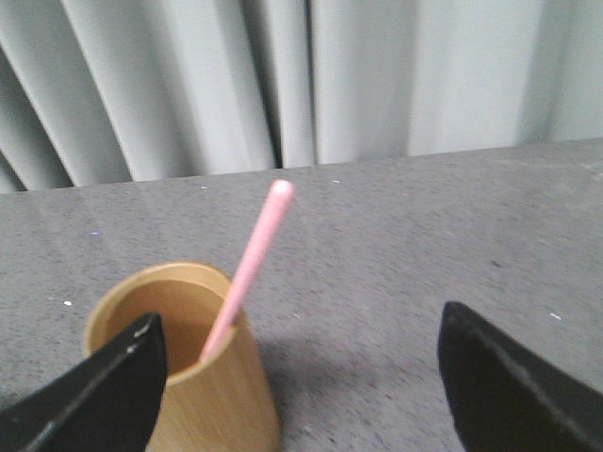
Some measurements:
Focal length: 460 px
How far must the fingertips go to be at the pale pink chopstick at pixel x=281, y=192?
About 7.1 centimeters.
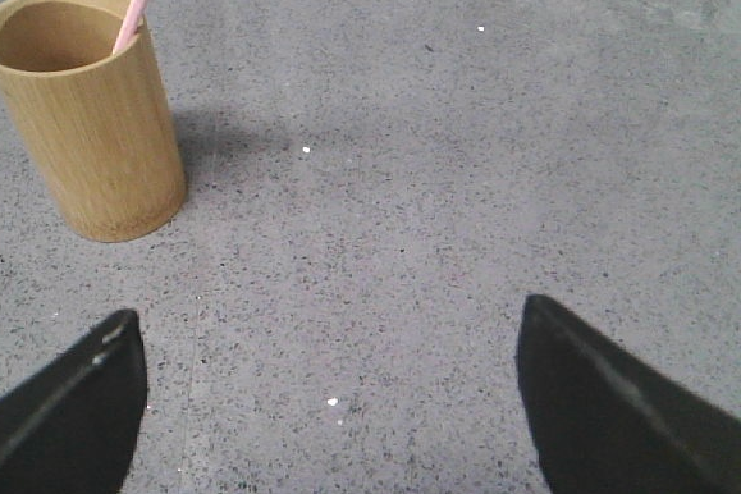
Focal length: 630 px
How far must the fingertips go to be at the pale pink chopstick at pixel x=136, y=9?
About 23.2 centimeters.
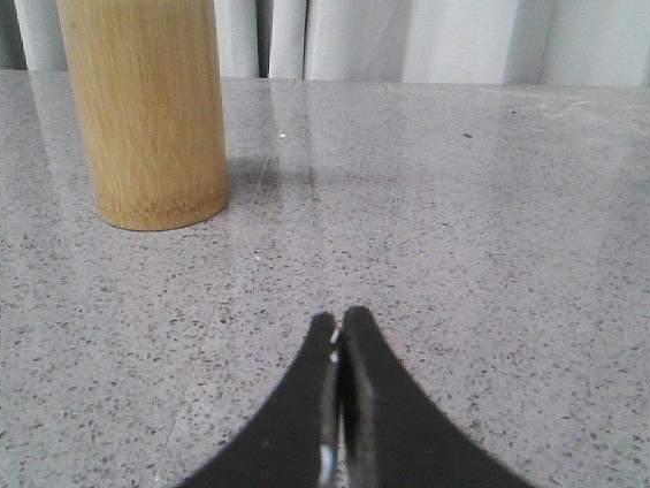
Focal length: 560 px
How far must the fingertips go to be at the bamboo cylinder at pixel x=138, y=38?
About 22.1 centimeters.
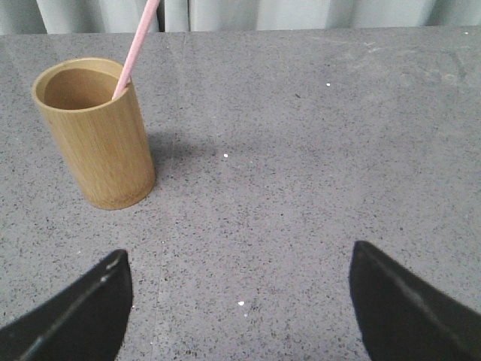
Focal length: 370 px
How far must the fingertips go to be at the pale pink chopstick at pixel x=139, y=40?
About 22.0 centimeters.
